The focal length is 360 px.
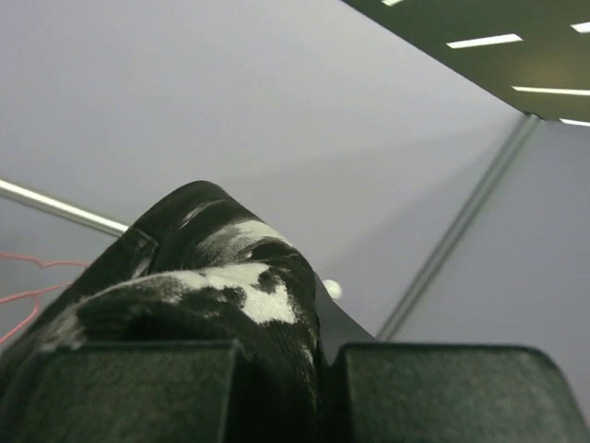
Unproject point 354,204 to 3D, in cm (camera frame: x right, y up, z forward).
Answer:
(11.2, 4.2, 72.3)

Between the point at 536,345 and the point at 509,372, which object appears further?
the point at 536,345

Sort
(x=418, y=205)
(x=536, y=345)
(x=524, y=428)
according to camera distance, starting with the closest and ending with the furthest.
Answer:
(x=524, y=428), (x=536, y=345), (x=418, y=205)

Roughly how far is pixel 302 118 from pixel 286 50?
0.374 feet

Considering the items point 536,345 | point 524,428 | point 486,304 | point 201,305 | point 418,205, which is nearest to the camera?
point 524,428

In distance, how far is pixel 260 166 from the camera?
67.0cm

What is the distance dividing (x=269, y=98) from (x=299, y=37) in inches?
4.25

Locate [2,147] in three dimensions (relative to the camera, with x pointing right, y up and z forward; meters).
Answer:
(-0.505, 0.133, 0.608)

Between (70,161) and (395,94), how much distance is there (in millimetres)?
587

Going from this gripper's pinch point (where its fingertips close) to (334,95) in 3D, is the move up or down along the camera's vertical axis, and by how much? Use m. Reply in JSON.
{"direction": "up", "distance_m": 0.247}

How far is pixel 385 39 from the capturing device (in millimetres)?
604

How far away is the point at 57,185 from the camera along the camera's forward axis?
0.645 m

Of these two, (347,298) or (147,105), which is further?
(347,298)

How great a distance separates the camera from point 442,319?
2.408 feet

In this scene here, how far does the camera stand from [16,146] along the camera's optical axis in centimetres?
60.9

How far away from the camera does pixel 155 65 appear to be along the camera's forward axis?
58.2 cm

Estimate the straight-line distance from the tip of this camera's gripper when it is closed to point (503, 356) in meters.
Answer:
0.118

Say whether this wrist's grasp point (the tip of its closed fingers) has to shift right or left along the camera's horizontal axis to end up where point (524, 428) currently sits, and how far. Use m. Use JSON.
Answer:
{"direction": "right", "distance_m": 0.021}

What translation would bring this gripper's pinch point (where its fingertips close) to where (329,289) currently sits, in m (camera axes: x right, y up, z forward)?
(0.041, -0.061, 0.308)

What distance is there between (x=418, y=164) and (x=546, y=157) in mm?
230

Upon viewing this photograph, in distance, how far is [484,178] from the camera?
73.4 cm

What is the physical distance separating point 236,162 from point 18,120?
0.363 m

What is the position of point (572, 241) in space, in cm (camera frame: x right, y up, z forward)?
(43.5, -2.5, 56.6)

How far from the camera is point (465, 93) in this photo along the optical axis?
0.655m

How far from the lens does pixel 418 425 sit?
30 millimetres

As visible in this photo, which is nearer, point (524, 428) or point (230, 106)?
point (524, 428)

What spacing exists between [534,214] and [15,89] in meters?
0.904
